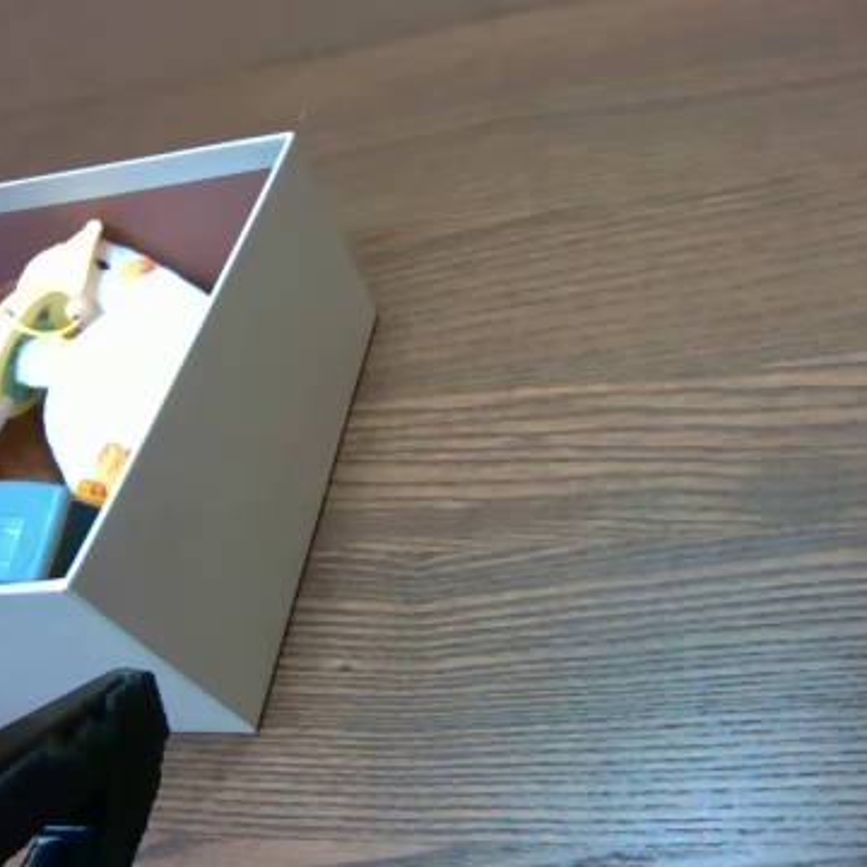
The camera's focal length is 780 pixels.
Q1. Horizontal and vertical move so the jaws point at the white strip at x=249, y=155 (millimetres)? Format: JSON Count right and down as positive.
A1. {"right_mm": -108, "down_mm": -43}

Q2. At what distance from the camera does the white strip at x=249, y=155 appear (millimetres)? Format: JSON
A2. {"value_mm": 301}

